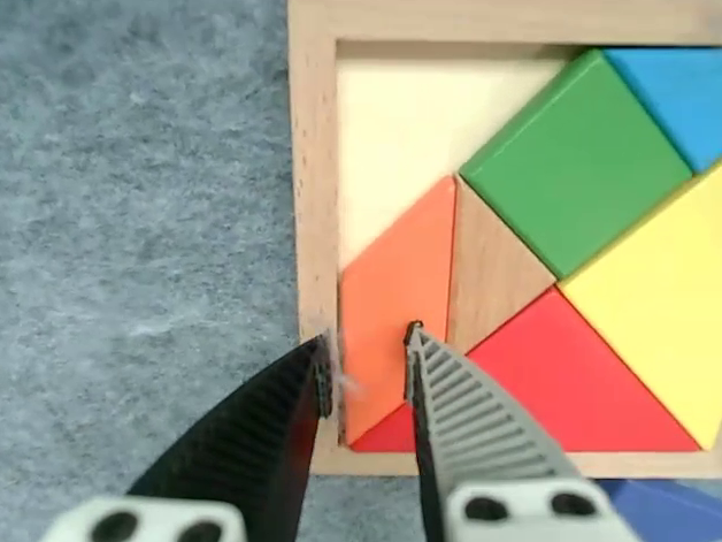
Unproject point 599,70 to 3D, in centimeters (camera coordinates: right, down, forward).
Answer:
(4.8, -4.0, 10.4)

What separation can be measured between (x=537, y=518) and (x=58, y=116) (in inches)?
4.88

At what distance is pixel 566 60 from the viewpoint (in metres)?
0.110

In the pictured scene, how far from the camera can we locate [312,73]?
105mm

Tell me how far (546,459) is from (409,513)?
9.2cm

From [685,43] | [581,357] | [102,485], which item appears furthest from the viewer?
[102,485]

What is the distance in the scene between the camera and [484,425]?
3.65 inches

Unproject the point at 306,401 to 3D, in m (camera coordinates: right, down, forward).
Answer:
(-0.012, 0.028, 0.112)

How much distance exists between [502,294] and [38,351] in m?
0.122

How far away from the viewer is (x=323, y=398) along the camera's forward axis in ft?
0.408

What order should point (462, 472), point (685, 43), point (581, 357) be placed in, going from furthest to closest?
point (581, 357)
point (685, 43)
point (462, 472)

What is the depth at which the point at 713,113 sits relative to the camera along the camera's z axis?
10.7 cm

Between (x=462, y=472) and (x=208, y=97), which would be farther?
(x=208, y=97)

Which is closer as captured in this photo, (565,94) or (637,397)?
(565,94)

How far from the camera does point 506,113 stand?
0.115 meters

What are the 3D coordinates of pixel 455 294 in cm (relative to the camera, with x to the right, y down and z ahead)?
(2.3, 0.5, 12.4)

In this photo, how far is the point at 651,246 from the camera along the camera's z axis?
0.118 m

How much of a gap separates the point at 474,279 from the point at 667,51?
0.060m

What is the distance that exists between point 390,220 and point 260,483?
6.5 cm

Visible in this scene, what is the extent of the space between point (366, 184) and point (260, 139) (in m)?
0.026

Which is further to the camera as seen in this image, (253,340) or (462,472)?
(253,340)

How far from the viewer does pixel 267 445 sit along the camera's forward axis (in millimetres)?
93

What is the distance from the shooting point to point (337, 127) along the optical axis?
11.0 cm
